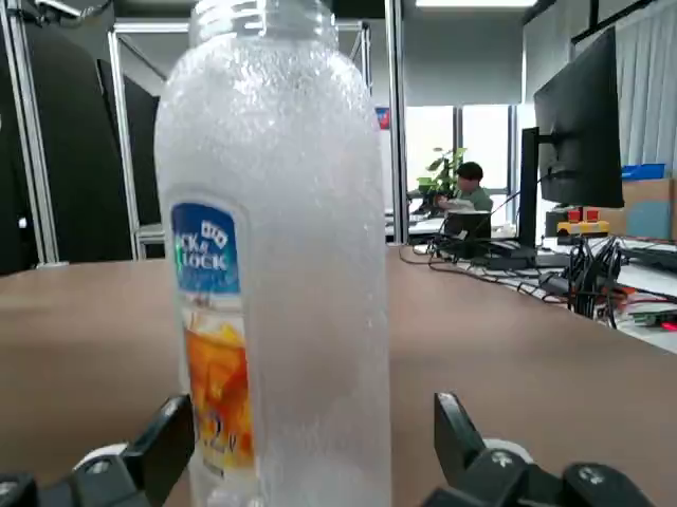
To face the bottle at (269, 161) head-on, the hand should translate 0 inches to the left and 3 inches up.
